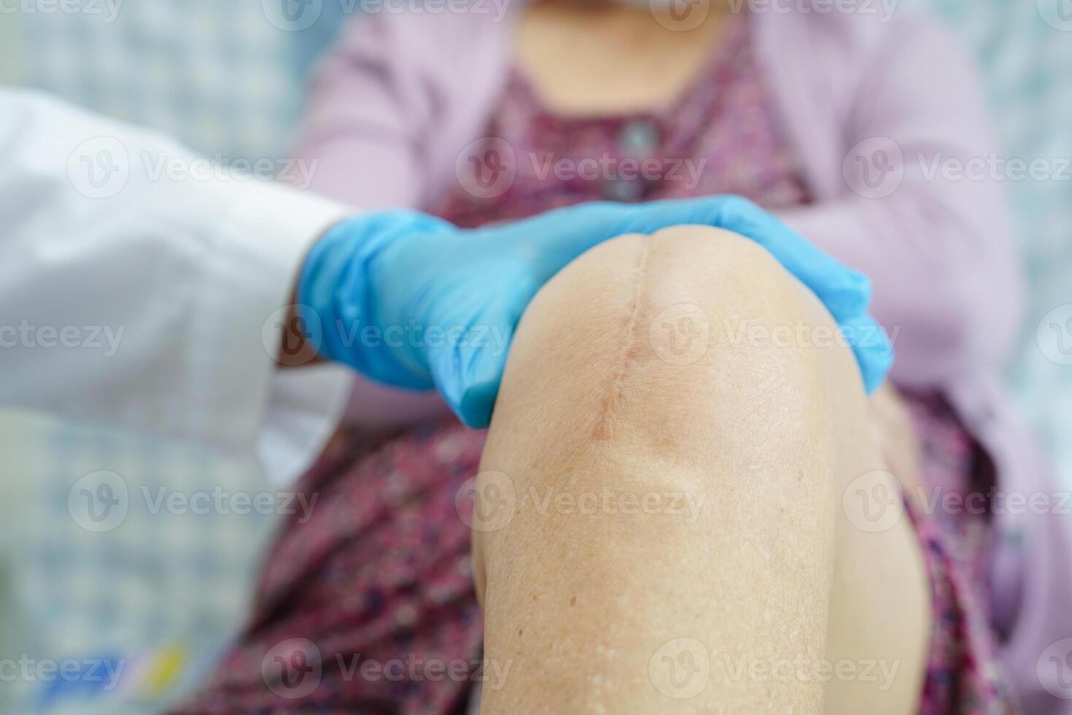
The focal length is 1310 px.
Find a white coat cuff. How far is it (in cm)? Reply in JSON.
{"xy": [255, 329], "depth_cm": 50.4}
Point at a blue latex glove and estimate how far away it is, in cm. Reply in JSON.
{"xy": [491, 282], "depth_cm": 43.8}
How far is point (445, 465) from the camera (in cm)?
56.6
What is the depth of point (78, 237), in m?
0.494
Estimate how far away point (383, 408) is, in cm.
59.5
